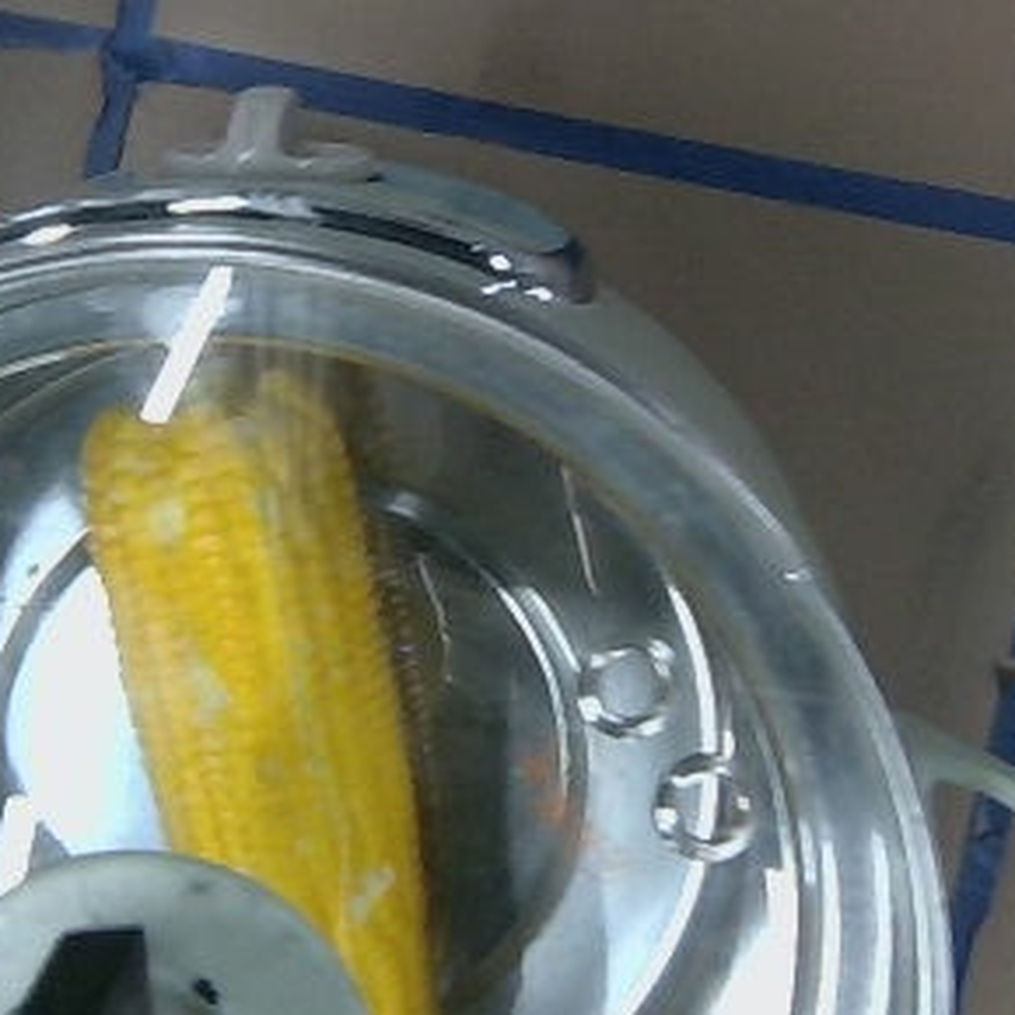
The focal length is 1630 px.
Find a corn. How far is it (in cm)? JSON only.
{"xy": [222, 512], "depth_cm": 30.1}
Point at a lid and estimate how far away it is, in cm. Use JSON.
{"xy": [215, 582], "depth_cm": 30.2}
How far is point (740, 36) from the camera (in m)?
0.380
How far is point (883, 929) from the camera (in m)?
0.269
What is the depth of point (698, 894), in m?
0.349
